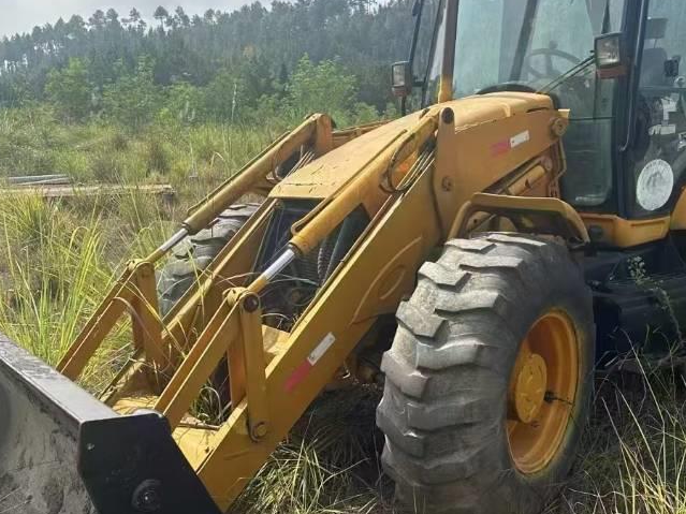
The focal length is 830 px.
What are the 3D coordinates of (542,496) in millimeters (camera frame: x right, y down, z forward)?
(733, 878, 2981)

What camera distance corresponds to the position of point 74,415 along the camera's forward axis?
6.99ft

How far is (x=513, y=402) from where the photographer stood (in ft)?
9.76

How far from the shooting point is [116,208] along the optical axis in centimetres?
770

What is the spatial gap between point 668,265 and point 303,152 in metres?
1.98

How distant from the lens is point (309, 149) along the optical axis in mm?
4324

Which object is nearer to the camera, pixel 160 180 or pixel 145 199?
pixel 145 199

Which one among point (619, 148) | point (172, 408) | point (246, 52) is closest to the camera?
point (172, 408)

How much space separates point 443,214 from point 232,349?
1111 millimetres

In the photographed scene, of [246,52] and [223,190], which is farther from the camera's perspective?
[246,52]

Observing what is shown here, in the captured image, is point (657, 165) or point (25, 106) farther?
point (25, 106)

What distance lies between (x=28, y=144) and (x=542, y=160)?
28.3ft

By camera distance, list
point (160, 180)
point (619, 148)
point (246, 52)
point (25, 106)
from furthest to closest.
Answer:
point (246, 52), point (25, 106), point (160, 180), point (619, 148)

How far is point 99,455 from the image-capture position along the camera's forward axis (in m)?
2.09

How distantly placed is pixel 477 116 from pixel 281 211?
3.14ft

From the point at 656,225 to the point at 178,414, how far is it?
2.50 meters

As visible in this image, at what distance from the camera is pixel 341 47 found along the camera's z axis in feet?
156

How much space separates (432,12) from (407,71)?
35 centimetres

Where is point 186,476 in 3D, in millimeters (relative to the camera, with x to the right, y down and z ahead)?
(-408, 576, 2184)

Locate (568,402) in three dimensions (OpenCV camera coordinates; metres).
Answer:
(0.88, 0.57, 3.18)

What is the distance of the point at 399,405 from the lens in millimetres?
2654

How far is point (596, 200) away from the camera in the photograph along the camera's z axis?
154 inches

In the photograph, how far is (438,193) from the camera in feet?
10.9
